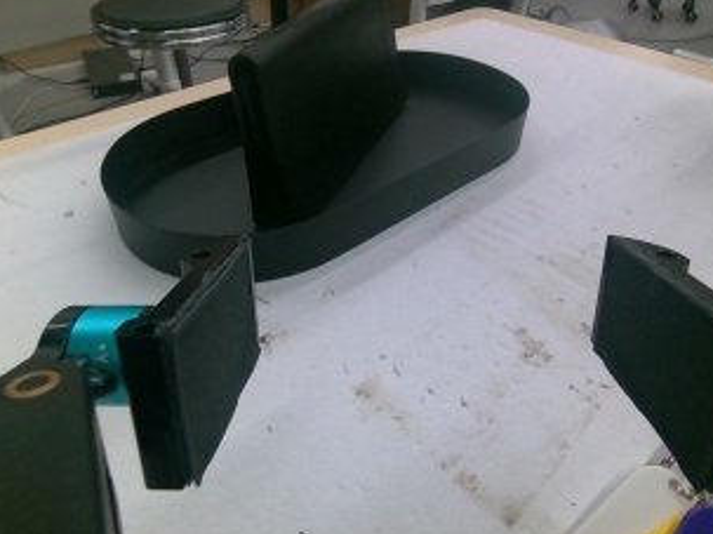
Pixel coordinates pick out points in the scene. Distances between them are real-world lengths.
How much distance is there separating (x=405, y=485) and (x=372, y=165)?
218 millimetres

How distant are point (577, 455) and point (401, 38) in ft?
1.582

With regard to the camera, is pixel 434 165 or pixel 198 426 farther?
pixel 434 165

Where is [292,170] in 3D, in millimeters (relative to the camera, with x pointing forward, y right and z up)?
(262, -32, 49)

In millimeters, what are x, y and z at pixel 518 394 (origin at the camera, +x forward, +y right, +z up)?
(204, 66, -51)

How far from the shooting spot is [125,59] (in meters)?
2.069

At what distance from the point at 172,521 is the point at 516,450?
0.397ft

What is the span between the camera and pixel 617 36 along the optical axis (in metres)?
1.752

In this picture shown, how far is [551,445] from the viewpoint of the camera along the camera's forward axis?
0.187 meters

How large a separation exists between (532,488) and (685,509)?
47mm

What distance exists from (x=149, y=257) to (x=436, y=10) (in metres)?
2.322

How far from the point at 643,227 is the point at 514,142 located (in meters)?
0.099

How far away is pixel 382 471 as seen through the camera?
18.1cm

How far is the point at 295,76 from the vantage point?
9.95 inches

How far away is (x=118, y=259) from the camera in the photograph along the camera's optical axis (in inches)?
10.60

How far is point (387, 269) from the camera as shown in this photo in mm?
262

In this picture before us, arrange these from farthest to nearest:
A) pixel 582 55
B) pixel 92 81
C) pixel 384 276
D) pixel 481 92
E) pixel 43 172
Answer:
1. pixel 92 81
2. pixel 582 55
3. pixel 481 92
4. pixel 43 172
5. pixel 384 276

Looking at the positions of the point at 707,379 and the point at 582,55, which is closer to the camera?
the point at 707,379

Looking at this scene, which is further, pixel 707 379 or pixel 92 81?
pixel 92 81

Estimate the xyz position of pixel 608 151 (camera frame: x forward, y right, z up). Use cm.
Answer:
(35.6, 18.1, 8.3)

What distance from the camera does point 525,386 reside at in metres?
0.206

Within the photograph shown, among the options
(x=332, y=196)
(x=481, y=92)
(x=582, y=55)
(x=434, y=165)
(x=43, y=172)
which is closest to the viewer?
(x=434, y=165)

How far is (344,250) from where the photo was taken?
269 millimetres
